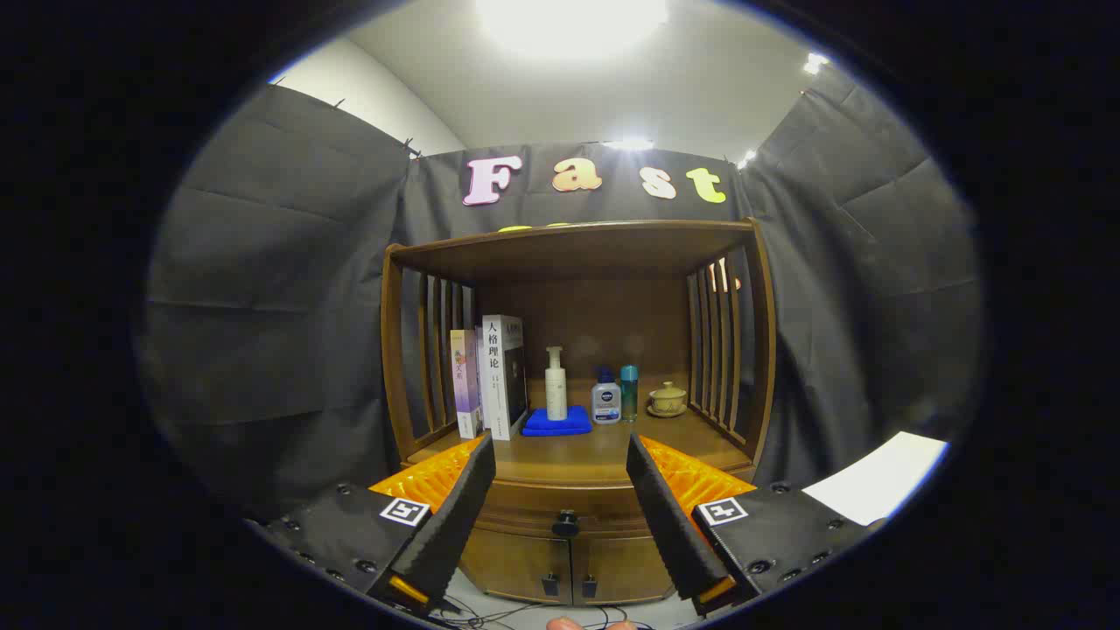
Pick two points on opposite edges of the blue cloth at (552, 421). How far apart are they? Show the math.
Actual size ≈ 12.3 cm
Edge pixels: (524, 424), (588, 418)
Size in the image = sqrt((588 - 524)^2 + (424 - 418)^2) = 64 px
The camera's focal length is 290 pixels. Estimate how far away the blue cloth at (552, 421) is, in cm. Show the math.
Depth = focal length * actual size / size in the image = 290 * 12.3 / 64 = 55.7 cm
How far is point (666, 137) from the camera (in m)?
1.583
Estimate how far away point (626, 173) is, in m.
1.131
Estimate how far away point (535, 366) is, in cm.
68.8
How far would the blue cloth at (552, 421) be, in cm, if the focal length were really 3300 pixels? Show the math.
Depth = focal length * actual size / size in the image = 3300 * 12.3 / 64 = 634.2 cm
